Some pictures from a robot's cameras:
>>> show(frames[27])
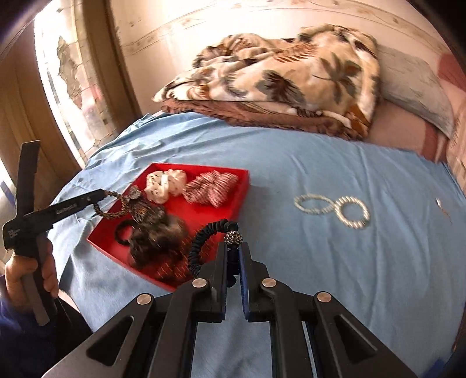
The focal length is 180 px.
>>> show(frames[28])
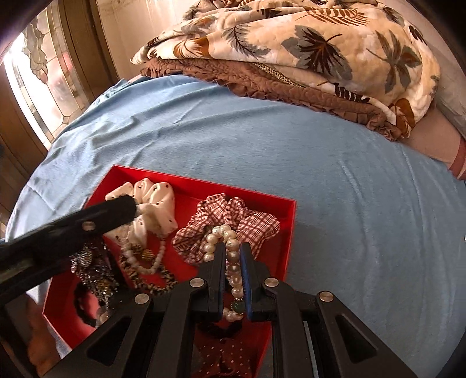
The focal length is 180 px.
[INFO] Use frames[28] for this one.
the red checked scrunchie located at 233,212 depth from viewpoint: 0.159m
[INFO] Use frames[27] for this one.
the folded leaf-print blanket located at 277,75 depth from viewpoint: 0.404m
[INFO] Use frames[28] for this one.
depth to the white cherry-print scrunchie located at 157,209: 0.171m
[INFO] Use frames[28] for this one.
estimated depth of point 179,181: 0.191m
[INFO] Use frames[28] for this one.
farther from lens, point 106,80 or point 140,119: point 106,80
